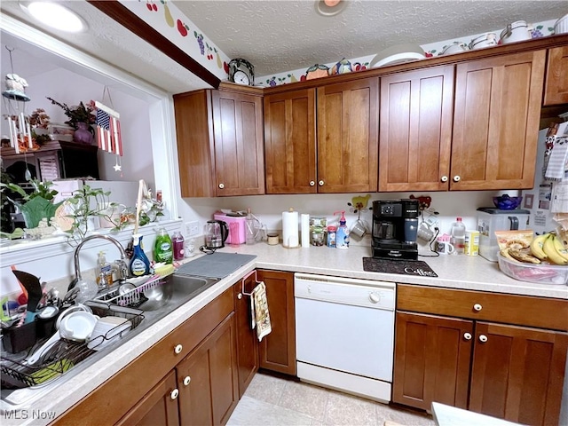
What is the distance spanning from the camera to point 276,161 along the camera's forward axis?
5.76 ft

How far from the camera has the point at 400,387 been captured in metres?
1.32

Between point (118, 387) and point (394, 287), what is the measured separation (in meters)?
1.28

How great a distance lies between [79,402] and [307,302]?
3.63 ft

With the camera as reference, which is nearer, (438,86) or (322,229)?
(438,86)

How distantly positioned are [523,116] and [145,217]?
235 centimetres

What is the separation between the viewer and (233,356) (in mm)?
1306

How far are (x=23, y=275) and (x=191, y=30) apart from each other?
5.05 feet

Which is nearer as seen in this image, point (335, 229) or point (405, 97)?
point (405, 97)

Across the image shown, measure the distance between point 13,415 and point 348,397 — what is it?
1629 mm

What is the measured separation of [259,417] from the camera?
1357 millimetres

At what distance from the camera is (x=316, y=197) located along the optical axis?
78.4 inches

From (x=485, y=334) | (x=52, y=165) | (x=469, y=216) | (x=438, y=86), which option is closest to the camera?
(x=485, y=334)

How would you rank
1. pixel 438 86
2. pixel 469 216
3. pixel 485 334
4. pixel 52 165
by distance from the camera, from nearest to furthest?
pixel 485 334 → pixel 438 86 → pixel 469 216 → pixel 52 165

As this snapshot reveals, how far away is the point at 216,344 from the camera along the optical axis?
114cm

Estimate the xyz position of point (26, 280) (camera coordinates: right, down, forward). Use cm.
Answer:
(-94, 25, 81)

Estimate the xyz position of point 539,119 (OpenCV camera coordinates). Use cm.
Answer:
(142, -52, 123)

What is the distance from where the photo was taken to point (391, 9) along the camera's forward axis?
1291 millimetres

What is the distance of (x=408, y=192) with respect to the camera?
5.32ft

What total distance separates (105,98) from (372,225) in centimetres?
277

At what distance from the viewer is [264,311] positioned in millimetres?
1480

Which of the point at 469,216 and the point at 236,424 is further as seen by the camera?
the point at 469,216

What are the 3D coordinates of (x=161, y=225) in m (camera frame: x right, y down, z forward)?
(-0.86, 0.09, 1.56)
